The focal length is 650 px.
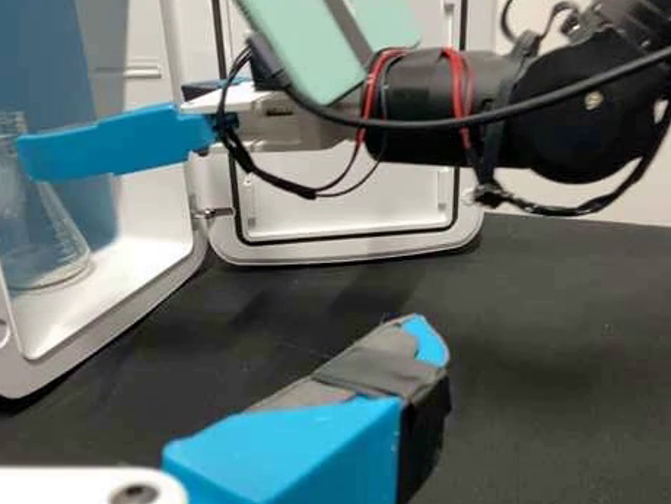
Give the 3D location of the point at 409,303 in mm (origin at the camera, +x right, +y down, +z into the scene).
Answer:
(61, 43, 544)

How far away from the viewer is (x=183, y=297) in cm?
57.2

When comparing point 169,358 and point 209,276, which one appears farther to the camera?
point 209,276

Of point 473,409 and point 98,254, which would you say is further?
point 98,254

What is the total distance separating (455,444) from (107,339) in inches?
10.77

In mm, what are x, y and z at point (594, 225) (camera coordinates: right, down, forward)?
(270, -27, 695)

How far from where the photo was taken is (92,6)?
1.792 feet

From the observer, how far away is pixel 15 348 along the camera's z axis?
0.41m

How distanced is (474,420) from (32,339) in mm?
304

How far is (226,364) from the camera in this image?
465 millimetres

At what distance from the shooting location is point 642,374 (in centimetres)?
43.8

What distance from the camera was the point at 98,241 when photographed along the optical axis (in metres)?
0.62

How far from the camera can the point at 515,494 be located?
34.0 centimetres

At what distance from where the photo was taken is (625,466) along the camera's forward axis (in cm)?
35.7

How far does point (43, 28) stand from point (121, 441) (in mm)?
378

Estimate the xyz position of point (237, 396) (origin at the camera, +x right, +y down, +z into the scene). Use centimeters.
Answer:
(-6.5, 9.6, 42.8)

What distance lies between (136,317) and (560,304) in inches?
13.58

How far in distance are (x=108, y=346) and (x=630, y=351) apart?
38.1 centimetres

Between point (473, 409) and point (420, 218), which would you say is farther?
point (420, 218)

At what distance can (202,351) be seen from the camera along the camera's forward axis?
483 millimetres

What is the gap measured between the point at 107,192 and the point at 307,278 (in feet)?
0.67
